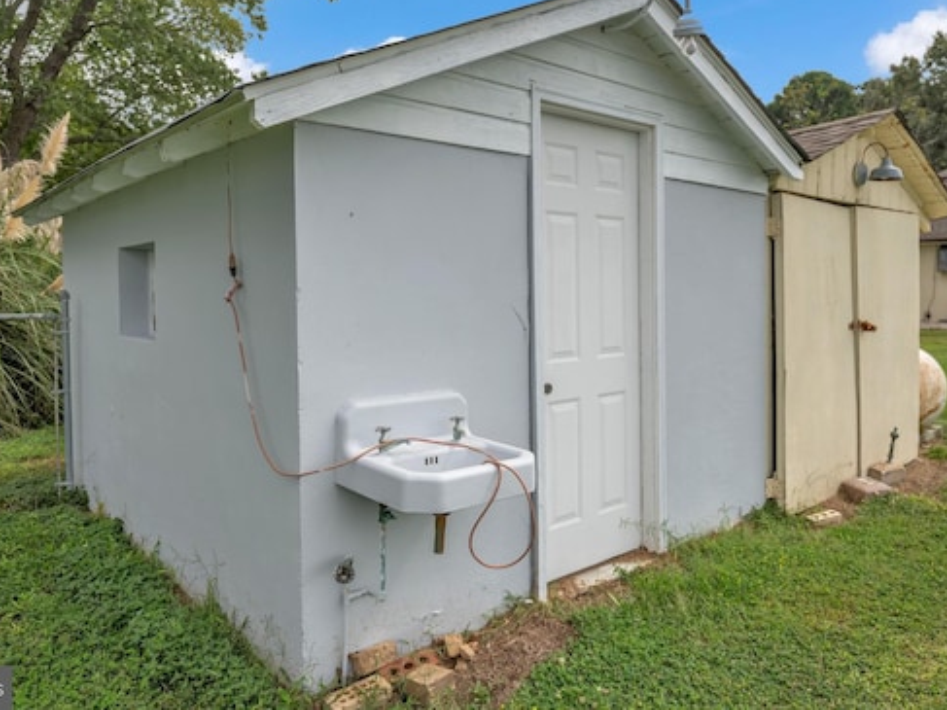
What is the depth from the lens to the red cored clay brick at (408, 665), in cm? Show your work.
Opposite edges: (382, 675), (440, 654)
Real size across the view ≈ 25.3 cm
Apparent size = √((440 - 382)² + (675 - 654)²) = 62 px
Focal length ≈ 670 px
Distance from the camera = focal length × real size / apparent size = 670 × 25.3 / 62 = 273.4 cm
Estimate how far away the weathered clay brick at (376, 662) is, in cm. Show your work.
Opposite edges: (348, 668), (399, 651)
Real size across the view ≈ 21.4 cm
Apparent size = √((399 - 348)² + (668 - 651)²) = 54 px
Distance from the camera = focal length × real size / apparent size = 670 × 21.4 / 54 = 265.5 cm
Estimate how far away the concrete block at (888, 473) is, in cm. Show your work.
Opposite edges: (867, 471), (904, 476)
Real size across the view ≈ 31.2 cm
Apparent size = √((904 - 867)² + (476 - 471)²) = 37 px
Distance from the camera = focal length × real size / apparent size = 670 × 31.2 / 37 = 565.0 cm
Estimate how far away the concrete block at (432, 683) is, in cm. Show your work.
Opposite edges: (401, 684), (456, 684)
Real size across the view ≈ 20.9 cm
Apparent size = 456 - 401 = 55 px
Distance from the camera = focal length × real size / apparent size = 670 × 20.9 / 55 = 254.6 cm
